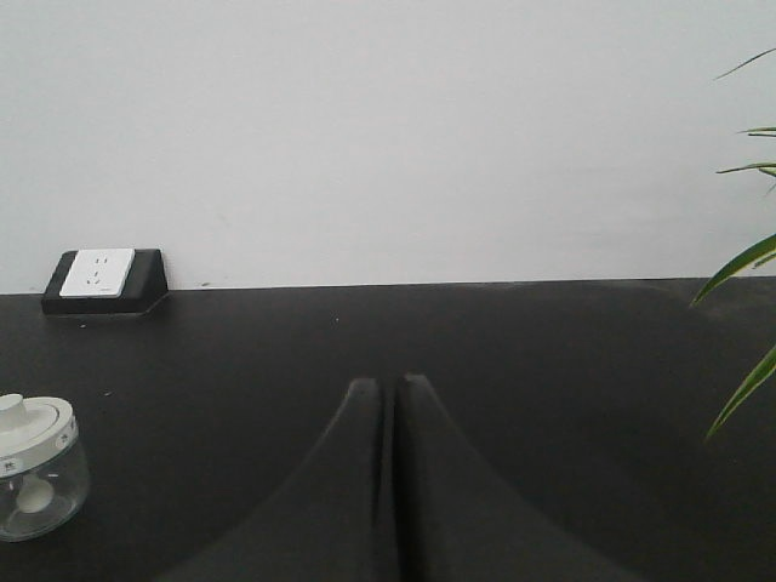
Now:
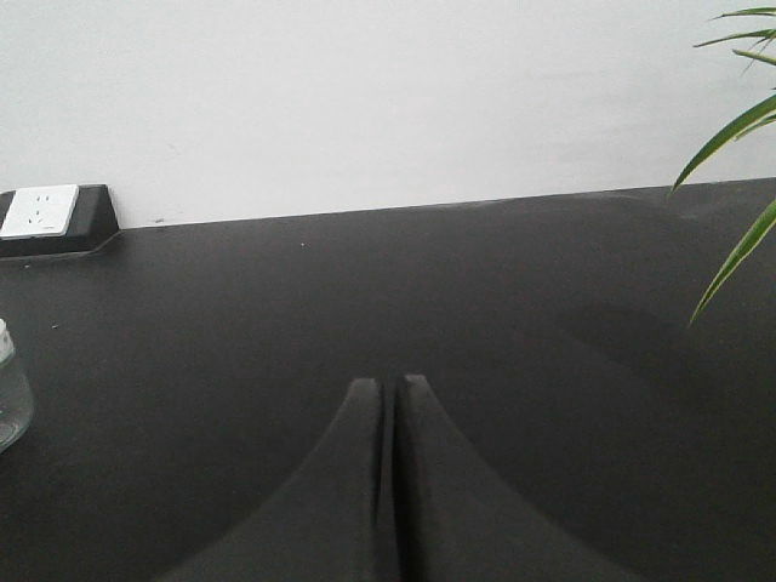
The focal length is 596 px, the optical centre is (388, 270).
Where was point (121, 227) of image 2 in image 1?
[170, 288]
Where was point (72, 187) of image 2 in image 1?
[128, 251]
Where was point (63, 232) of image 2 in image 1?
[118, 294]
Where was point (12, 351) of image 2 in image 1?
[77, 434]
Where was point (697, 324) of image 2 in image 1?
[713, 439]
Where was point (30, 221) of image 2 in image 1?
[89, 282]
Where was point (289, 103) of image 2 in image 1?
[333, 184]
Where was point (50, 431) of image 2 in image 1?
[102, 506]
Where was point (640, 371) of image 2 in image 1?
[654, 488]
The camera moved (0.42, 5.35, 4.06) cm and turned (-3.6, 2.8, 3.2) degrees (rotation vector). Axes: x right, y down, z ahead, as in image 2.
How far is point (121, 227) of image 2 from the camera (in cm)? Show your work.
Same point in image 1: (170, 288)
Lens distortion: small
With the camera's turn undone = (170, 288) rotated by (3.6, -2.8, -3.2) degrees = (137, 264)
Parallax in y = 264 − 227 = 37 px
Pixels from centre = 264 − 270 = -6 px
Depth = (focal length × move down − pixels from centre × move ahead) ÷ parallax = (596 × 5.35 − (-6) × 4.06) ÷ 37 = (3188.6 − (-24.36)) ÷ 37 = 3212.96 ÷ 37 = 86.8 cm
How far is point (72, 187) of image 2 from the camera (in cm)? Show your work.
Same point in image 1: (128, 251)
Lens distortion: small
With the camera's turn undone = (128, 251) rotated by (3.6, -2.8, -3.2) degrees = (90, 228)
Parallax in y = 228 − 187 = 41 px
Pixels from centre = 228 − 270 = -42 px
Depth = (focal length × move down − pixels from centre × move ahead) ÷ parallax = (596 × 5.35 − (-42) × 4.06) ÷ 41 = (3188.6 − (-170.52)) ÷ 41 = 3359.12 ÷ 41 = 81.9 cm
